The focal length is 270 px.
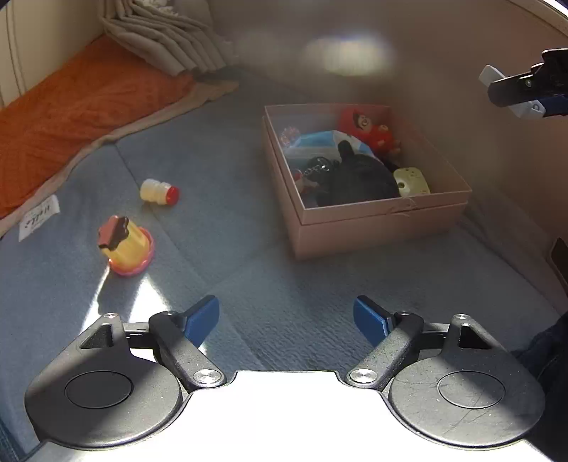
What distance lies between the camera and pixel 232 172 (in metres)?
0.318

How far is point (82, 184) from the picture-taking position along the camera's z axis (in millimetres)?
302

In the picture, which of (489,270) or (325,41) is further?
(325,41)

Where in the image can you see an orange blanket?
(71, 103)

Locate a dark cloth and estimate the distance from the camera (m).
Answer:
(359, 178), 0.228 m

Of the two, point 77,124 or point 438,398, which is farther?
point 77,124

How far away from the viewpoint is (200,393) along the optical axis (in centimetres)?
5.3

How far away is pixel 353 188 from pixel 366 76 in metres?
0.279

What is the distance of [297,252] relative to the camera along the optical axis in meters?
0.233

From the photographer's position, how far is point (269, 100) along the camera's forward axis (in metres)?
0.455

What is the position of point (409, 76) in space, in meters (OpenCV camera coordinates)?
(0.194, -0.246, 0.324)

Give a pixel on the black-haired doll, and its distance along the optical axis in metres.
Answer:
(316, 171), 0.271 metres

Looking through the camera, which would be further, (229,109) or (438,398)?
(229,109)

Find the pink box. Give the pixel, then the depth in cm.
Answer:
(383, 227), 23.3 cm

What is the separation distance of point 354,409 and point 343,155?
0.810 ft

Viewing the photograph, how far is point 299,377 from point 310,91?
51.4 cm

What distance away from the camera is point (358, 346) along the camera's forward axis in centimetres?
18.8

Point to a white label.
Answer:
(39, 217)

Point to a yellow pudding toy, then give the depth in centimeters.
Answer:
(126,245), 20.7 centimeters

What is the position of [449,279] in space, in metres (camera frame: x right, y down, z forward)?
(0.171, 0.047, 0.232)

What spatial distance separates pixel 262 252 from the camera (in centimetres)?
24.7

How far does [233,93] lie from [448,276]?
1.630 feet

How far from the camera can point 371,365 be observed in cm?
6.6
